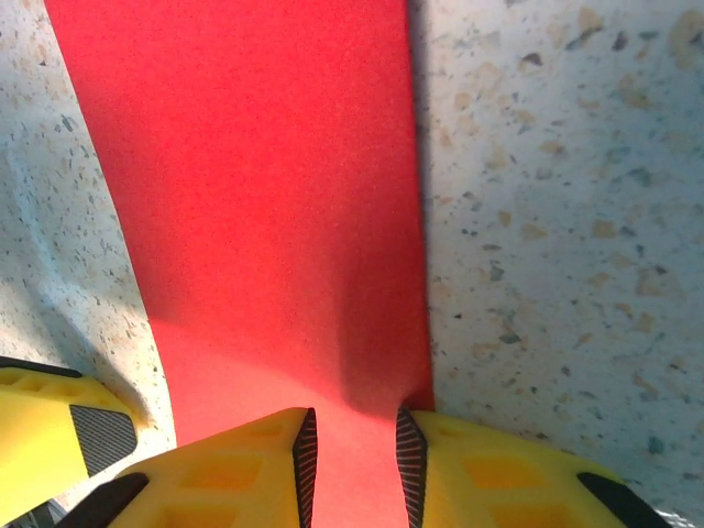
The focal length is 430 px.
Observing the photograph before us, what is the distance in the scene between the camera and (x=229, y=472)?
0.07m

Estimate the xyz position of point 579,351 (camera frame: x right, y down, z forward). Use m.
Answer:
(0.035, 0.013, 0.067)

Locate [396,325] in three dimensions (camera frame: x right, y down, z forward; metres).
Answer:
(0.008, 0.011, 0.083)

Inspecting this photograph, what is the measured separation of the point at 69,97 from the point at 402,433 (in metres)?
0.12

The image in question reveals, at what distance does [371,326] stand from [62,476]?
0.477 ft

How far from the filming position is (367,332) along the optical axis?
0.09 metres

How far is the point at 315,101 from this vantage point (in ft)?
0.25

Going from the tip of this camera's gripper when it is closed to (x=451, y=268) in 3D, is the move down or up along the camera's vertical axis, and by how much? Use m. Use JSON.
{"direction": "up", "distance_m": 0.035}

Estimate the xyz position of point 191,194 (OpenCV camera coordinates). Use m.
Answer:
(-0.039, -0.018, 0.103)

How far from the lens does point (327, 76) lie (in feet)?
0.24

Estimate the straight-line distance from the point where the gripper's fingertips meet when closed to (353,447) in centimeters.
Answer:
1.3

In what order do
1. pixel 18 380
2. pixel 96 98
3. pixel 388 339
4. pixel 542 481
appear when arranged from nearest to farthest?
1. pixel 542 481
2. pixel 388 339
3. pixel 96 98
4. pixel 18 380

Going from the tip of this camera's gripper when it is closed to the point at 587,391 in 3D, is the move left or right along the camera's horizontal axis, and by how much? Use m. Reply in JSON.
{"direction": "right", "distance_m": 0.036}

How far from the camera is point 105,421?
0.16 meters

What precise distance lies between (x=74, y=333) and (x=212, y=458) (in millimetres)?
138

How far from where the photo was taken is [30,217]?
156mm

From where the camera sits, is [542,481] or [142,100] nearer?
[542,481]

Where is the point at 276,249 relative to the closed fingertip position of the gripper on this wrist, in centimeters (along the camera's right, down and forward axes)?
(-1.8, -3.9, 0.1)

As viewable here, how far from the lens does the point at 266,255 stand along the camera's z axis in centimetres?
9.6

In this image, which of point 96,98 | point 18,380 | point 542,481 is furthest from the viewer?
point 18,380

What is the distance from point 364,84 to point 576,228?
0.129ft

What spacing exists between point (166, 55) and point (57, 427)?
13.7cm

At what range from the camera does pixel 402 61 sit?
0.213ft

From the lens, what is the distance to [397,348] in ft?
0.28

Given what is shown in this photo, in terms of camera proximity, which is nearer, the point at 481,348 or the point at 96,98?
the point at 481,348

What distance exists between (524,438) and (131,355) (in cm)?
13.2
